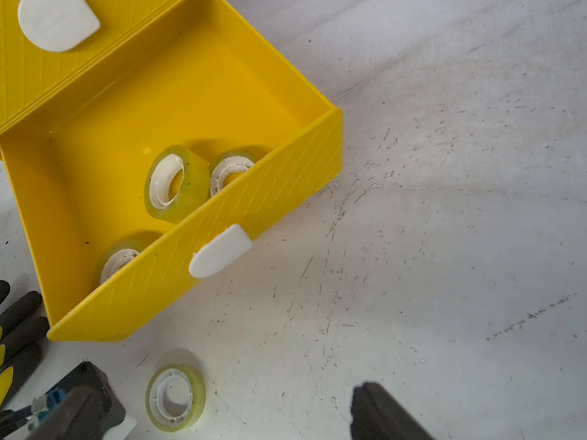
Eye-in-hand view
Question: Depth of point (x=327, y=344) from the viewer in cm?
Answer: 27.4

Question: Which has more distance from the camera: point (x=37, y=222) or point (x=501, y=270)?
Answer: point (x=501, y=270)

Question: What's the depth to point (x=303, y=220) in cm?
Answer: 31.1

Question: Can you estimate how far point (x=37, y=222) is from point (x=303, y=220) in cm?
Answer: 20.3

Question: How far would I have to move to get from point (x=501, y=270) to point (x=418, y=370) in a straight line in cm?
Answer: 8.5

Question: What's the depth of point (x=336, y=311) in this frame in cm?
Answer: 28.2

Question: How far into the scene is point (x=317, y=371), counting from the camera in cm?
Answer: 26.8

